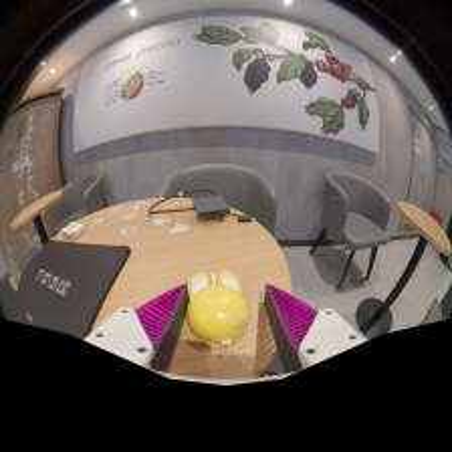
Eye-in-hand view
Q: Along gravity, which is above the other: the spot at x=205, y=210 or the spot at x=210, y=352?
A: The spot at x=205, y=210 is higher.
